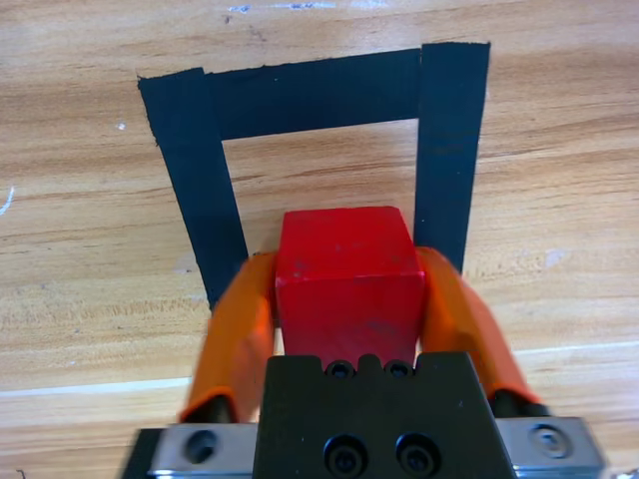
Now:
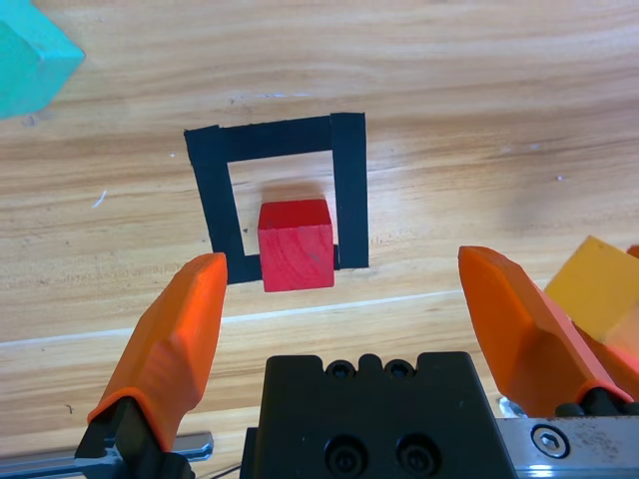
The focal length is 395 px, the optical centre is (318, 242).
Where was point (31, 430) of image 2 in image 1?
out of view
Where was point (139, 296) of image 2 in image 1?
[96, 346]
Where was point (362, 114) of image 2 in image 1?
[486, 45]
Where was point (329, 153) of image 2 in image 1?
[413, 124]
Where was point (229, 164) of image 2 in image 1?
[225, 143]
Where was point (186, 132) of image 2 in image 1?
[142, 82]
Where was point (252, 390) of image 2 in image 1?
hidden
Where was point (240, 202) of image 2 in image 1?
[246, 208]
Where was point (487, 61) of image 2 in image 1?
out of view
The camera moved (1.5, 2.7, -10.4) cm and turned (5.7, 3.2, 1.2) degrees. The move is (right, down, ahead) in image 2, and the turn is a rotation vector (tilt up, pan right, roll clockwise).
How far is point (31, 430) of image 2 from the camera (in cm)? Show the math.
In image 1: out of view, so can't triangulate
Depth by eye: about 31.1 cm
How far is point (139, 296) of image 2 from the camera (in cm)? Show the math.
In image 1: (96, 346)
Lens distortion: small
Corrected for the turn = (96, 346) rotated by (-5.7, -3.2, -1.2) degrees = (61, 399)
Shift in y = 399 - 296 = 103 px
Pixels from centre = 399 - 242 = 157 px
Depth = (focal length * move down - pixels from centre * move ahead) / shift = (395 * 2.7 - 157 * (-10.4)) / 103 = (1066.5 - (-1632.8)) / 103 = 2699.3 / 103 = 26.2 cm
